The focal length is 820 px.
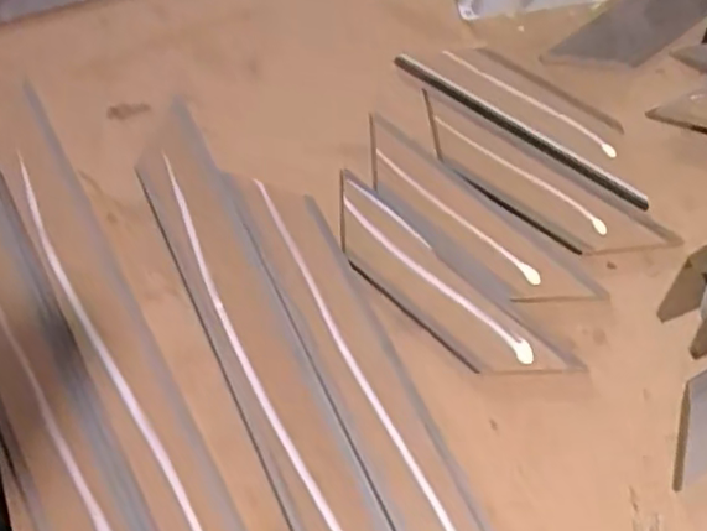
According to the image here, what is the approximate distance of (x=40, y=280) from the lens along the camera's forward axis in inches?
19.09

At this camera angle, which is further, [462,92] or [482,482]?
[462,92]

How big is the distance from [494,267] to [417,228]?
5.3cm

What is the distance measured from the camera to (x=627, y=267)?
0.502 m

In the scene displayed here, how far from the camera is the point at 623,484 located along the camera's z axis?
44.4 centimetres

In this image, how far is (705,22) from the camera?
22.49 inches

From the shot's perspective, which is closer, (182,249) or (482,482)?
(482,482)

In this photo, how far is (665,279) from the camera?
0.499 m

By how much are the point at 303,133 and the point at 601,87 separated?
203 mm

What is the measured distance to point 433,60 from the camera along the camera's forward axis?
56.1cm

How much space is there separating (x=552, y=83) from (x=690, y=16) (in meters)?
0.124

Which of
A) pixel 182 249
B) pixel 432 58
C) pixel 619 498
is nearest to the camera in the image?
pixel 619 498

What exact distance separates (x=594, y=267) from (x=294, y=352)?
19.1cm

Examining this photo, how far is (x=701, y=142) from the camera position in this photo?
1.735ft

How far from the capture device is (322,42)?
578mm

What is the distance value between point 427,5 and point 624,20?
142 millimetres

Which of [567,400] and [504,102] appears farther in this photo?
[504,102]

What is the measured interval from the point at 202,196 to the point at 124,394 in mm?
129

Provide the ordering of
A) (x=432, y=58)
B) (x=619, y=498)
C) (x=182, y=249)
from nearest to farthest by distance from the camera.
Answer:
(x=619, y=498) → (x=182, y=249) → (x=432, y=58)

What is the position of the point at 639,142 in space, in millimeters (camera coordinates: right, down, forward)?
(190, -81, 532)

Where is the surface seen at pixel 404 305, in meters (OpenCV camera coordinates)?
(0.030, 0.023, 0.485)

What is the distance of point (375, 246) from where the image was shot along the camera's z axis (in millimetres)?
497

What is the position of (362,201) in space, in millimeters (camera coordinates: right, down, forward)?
(6, -40, 509)
